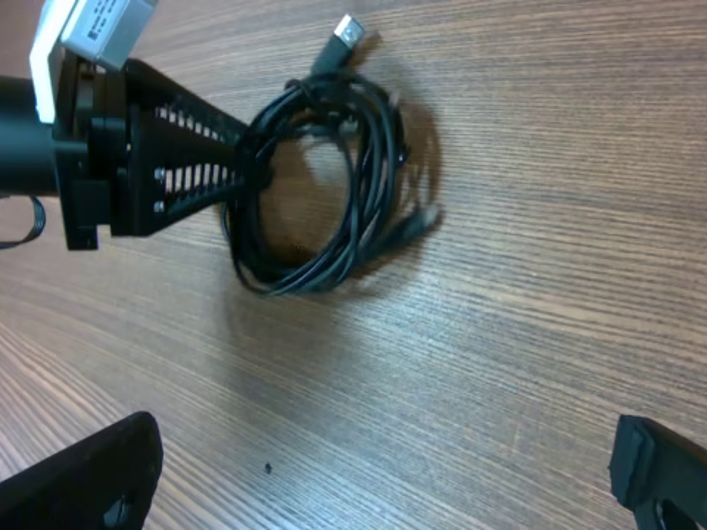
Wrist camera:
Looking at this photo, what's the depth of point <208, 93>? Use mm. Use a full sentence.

Point <208, 93> appears at a camera distance of 355 mm.

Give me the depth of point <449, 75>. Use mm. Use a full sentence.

In this image, the depth of point <449, 75> is roughly 235 mm.

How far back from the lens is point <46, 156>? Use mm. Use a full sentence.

From the lens, point <46, 156> is about 228 mm away.

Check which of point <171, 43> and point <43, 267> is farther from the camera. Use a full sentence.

In this photo, of point <171, 43> and point <43, 267>, the more distant one is point <43, 267>.

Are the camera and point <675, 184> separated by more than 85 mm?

Yes

